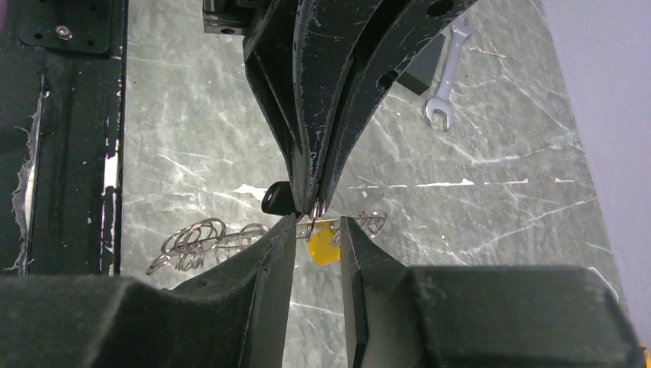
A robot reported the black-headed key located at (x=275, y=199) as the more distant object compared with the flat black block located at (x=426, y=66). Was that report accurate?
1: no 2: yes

1

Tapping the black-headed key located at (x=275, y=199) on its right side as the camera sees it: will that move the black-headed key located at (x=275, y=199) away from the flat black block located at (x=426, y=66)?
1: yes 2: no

1

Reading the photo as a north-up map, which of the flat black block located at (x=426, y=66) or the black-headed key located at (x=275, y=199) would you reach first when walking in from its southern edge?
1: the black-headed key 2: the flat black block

1

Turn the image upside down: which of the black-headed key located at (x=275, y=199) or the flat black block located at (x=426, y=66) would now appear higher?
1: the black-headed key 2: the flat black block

1

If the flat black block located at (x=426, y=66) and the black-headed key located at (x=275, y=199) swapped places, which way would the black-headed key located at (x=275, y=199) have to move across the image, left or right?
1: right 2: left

1

